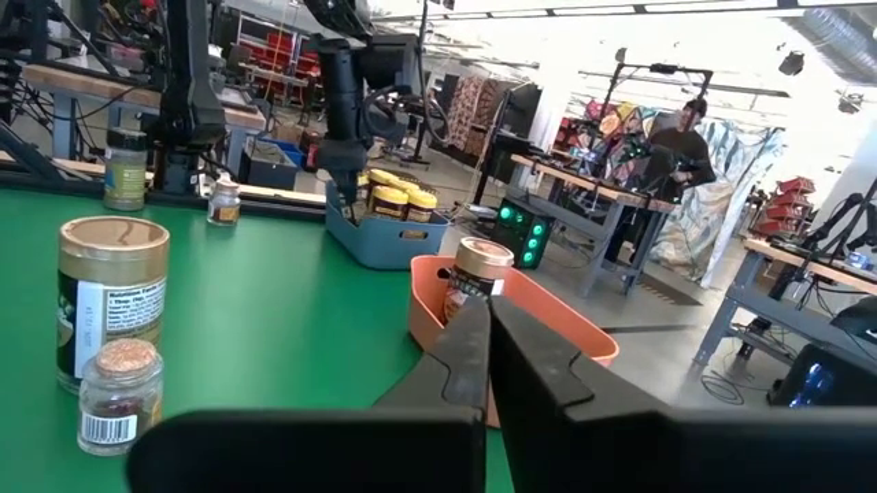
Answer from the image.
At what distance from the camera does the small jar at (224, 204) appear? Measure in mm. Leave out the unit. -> 662
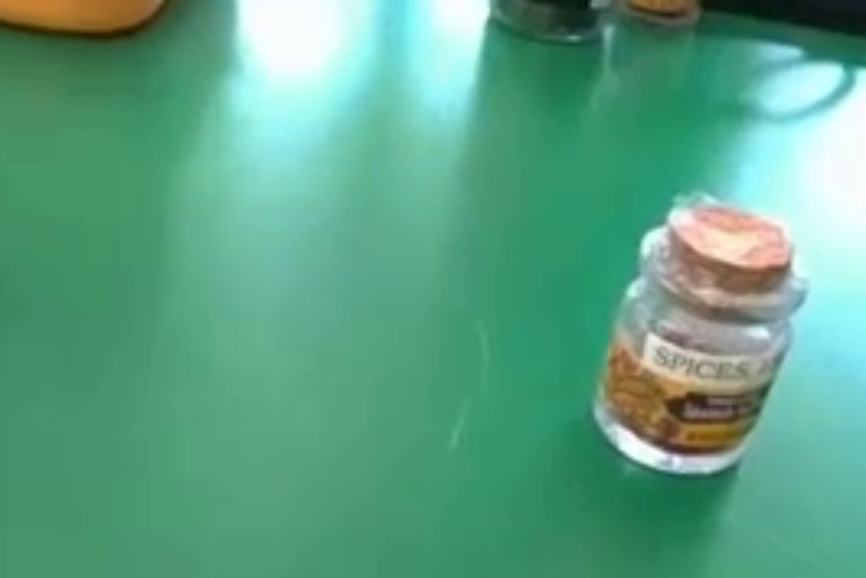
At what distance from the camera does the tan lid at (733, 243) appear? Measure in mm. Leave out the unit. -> 234
